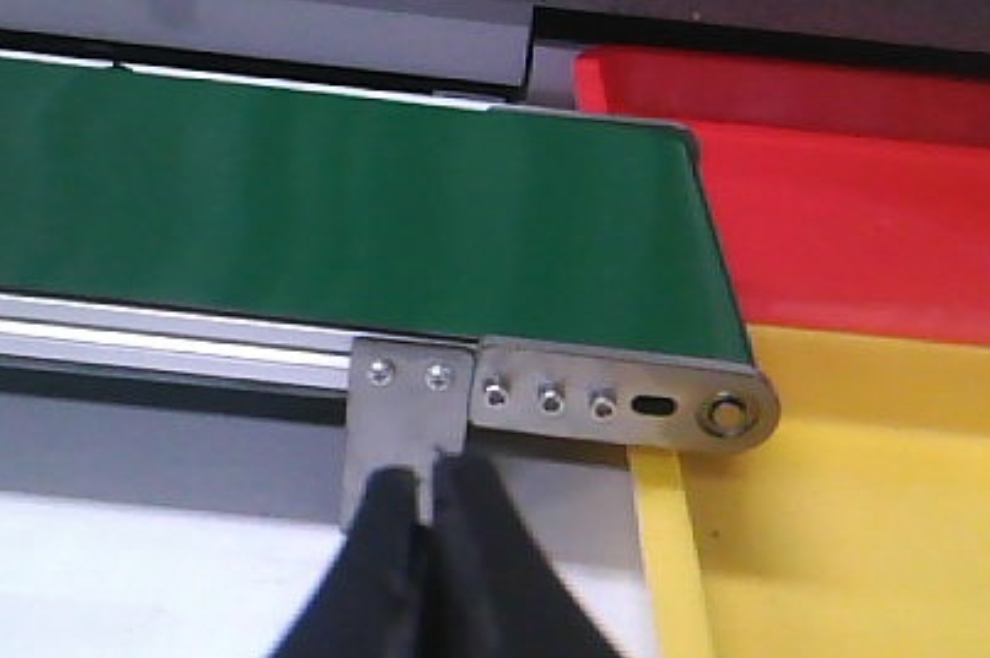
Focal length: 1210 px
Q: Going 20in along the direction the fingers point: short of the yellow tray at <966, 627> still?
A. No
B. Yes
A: A
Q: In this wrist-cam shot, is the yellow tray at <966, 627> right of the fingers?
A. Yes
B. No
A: A
